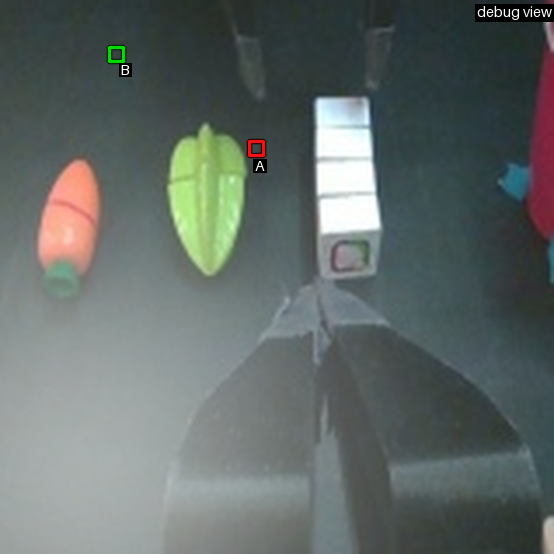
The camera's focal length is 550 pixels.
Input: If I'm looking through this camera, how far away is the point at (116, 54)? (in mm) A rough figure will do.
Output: Approximately 457 millimeters.
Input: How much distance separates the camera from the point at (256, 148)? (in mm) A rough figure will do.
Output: Approximately 397 millimeters.
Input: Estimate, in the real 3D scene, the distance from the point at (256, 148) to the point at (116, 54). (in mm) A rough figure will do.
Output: Approximately 151 millimeters.
